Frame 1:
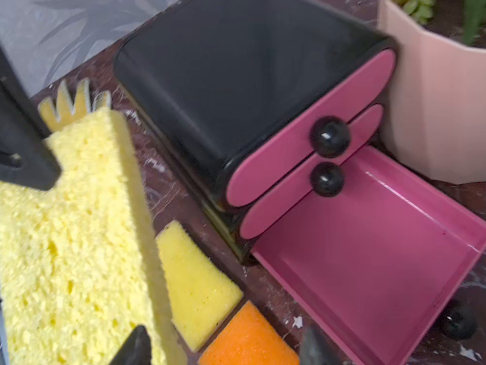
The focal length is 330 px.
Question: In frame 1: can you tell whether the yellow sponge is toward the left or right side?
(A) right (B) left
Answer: (B) left

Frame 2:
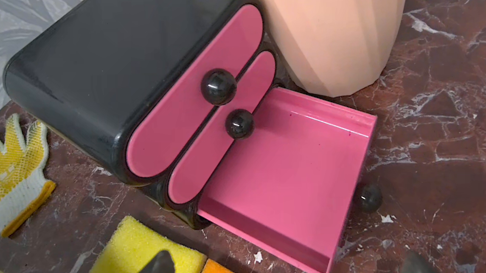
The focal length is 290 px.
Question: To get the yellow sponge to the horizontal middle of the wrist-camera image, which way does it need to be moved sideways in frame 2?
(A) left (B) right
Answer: (B) right

